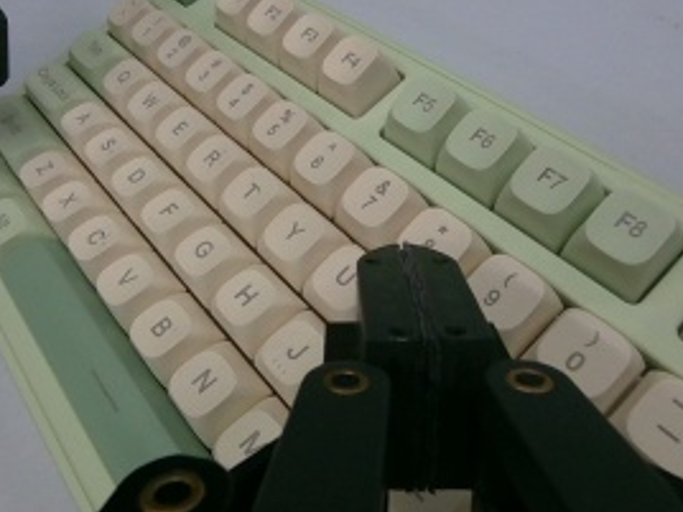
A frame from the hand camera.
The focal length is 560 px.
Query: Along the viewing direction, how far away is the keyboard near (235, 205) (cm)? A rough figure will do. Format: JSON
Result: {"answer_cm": 14}
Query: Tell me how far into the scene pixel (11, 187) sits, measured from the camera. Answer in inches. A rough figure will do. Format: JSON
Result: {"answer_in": 7}
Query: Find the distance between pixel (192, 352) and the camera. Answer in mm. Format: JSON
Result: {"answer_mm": 126}
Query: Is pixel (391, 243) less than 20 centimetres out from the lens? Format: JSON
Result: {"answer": true}
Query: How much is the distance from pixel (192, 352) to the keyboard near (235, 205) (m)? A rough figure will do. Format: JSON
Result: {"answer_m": 0.04}
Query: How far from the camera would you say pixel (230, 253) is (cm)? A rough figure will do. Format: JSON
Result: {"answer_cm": 14}
